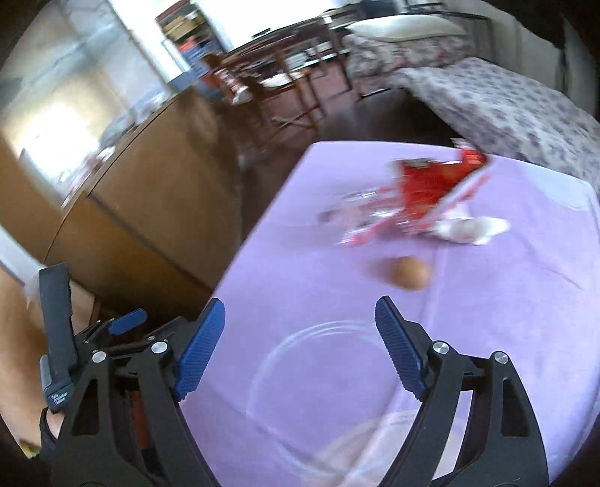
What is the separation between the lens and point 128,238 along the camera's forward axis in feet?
1.540

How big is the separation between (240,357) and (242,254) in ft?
0.440

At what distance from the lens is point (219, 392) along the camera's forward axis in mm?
192

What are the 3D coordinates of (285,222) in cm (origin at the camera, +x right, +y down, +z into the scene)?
(-1.9, -2.3, 29.4)

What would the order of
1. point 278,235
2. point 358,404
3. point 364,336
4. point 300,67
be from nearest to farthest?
point 358,404 < point 364,336 < point 278,235 < point 300,67

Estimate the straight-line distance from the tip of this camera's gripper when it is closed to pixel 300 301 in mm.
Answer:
95

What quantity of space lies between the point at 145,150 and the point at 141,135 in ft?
0.206

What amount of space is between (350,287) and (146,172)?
0.669m

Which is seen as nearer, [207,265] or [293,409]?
[293,409]

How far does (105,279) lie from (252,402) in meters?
0.724

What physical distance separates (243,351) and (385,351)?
0.138 meters

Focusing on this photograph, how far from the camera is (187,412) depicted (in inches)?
7.33

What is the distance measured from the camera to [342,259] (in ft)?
0.751

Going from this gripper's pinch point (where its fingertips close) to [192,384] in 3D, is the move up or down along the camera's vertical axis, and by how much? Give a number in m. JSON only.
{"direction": "down", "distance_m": 0.019}

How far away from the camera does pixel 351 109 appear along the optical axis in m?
1.445

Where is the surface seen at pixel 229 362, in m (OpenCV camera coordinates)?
(-0.075, 0.128, 0.209)

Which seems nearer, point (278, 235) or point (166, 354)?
point (166, 354)

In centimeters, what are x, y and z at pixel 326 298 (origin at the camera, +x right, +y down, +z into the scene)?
(2.4, 5.4, 21.2)

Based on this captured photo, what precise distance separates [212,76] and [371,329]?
141.9 cm

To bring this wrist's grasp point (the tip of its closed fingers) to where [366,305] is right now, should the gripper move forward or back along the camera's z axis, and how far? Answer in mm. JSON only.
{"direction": "forward", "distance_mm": 63}

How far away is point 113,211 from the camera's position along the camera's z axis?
413 mm

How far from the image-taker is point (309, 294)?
22.2 centimetres

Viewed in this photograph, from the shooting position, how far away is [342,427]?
0.448 feet

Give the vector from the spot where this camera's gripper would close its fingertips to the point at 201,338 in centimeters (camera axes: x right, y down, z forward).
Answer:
(-4.3, 0.5, -4.4)

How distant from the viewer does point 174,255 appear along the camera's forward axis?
1.925ft

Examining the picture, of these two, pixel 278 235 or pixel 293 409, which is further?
pixel 278 235

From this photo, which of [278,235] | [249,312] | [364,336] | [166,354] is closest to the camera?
[166,354]
